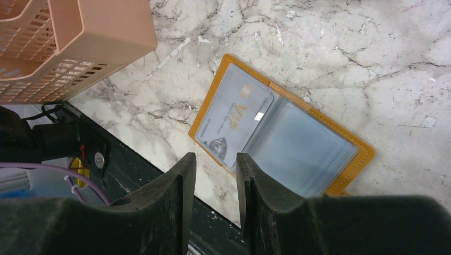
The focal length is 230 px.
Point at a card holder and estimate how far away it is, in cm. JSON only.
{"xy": [310, 154], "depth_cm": 18.3}
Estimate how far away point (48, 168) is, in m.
0.367
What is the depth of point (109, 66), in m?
0.317
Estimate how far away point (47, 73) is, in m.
0.301
